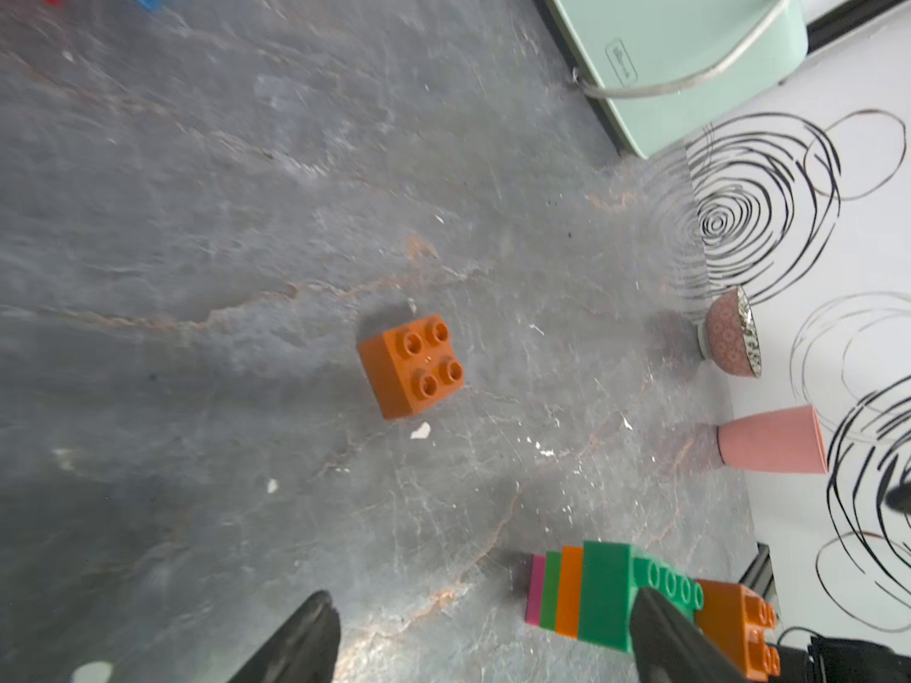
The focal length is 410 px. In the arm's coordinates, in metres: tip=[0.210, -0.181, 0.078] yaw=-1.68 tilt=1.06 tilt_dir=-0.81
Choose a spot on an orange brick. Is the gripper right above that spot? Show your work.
Orange brick: pixel (415, 375)
Spot straight below the gripper: (326, 566)
Offset right in the picture ≈ 0.020 m
Offset up in the picture ≈ 0.063 m
Picture right, in the arm's axes = (cos(yaw), sin(yaw)) = (cos(-1.68), sin(-1.68)) = (-0.109, -0.994)
Picture up, in the arm's axes = (-sin(yaw), cos(yaw)) = (0.994, -0.109)
Move = offset right × picture right + offset up × picture up = 0.020 × (-0.109, -0.994) + 0.063 × (0.994, -0.109) = (0.060, -0.027) m
Goal = tip + move = (0.210, -0.181) + (0.060, -0.027) = (0.270, -0.208) m
Length of the move = √(0.060² + (-0.027)²) = 0.066 m
Lined up (within 0.02 m)? 0.066 ≥ 0.02, so no
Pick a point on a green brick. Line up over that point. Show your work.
Green brick: pixel (554, 563)
Spot straight below the gripper: (326, 566)
Offset right in the picture ≈ 0.092 m
Offset up in the picture ≈ -0.007 m
Picture right, in the arm's axes = (cos(yaw), sin(yaw)) = (cos(-1.68), sin(-1.68)) = (-0.109, -0.994)
Picture up, in the arm's axes = (-sin(yaw), cos(yaw)) = (0.994, -0.109)
Move = offset right × picture right + offset up × picture up = 0.092 × (-0.109, -0.994) + (-0.007) × (0.994, -0.109) = (-0.017, -0.091) m
Goal = tip + move = (0.210, -0.181) + (-0.017, -0.091) = (0.193, -0.272) m
Length of the move = √((-0.017)² + (-0.091)²) = 0.093 m
Lined up already (within 0.02 m)? 0.093 ≥ 0.02, so no
